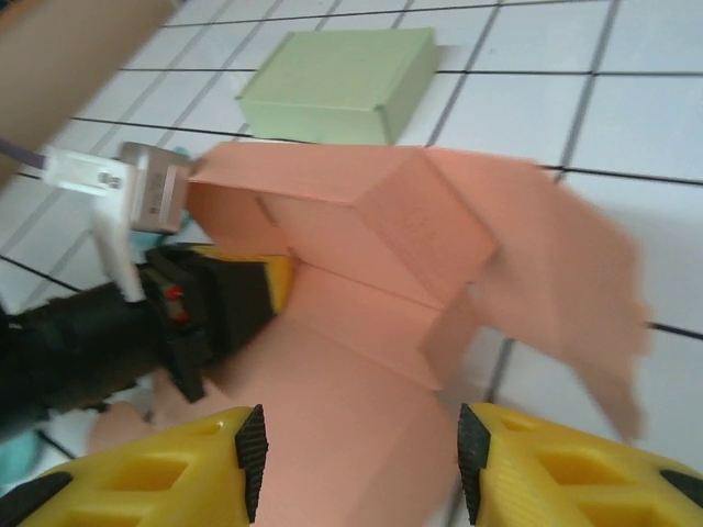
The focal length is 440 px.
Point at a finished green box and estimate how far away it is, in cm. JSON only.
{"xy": [331, 87], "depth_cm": 35.6}
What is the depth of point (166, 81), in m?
0.547
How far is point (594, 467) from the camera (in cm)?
6.8
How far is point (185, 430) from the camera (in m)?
0.077
